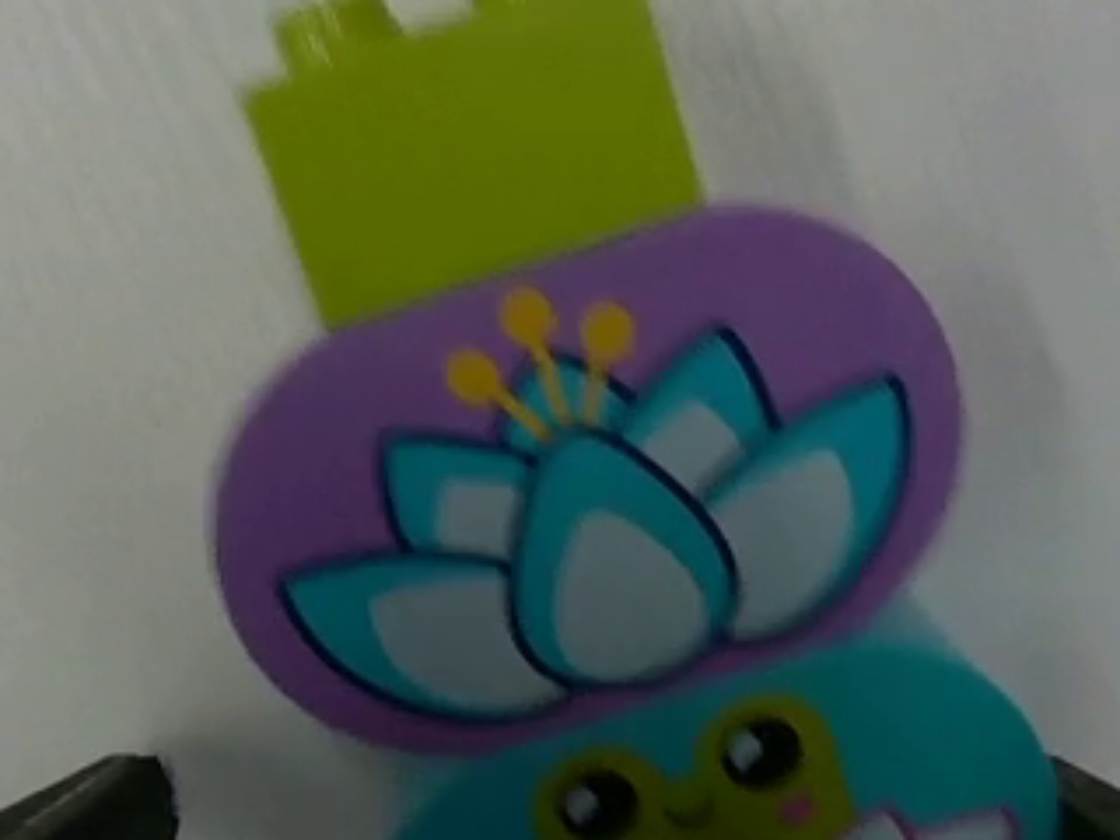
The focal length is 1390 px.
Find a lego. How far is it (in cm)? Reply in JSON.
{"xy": [484, 141], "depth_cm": 10.4}
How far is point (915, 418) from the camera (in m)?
0.112
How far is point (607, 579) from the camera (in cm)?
11.4
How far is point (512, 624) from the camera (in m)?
0.115
